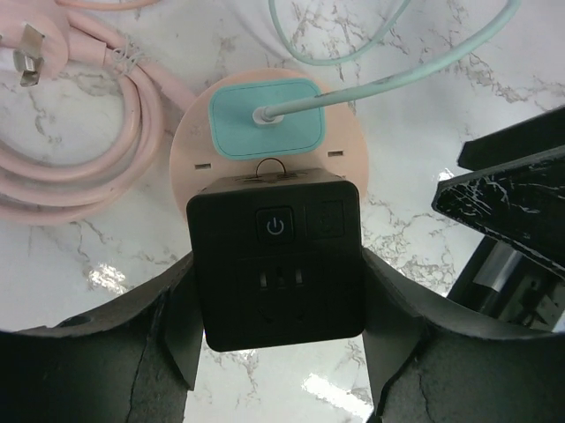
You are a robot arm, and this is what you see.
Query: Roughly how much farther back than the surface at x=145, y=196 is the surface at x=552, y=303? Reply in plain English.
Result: The surface at x=552, y=303 sits 11.3 cm further back.
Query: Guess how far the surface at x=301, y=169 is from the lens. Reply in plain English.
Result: Somewhere near 15.9 cm.
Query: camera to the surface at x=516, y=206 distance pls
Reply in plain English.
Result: I'd say 12.7 cm.
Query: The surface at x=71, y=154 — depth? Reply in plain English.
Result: Somewhere near 17.7 cm.
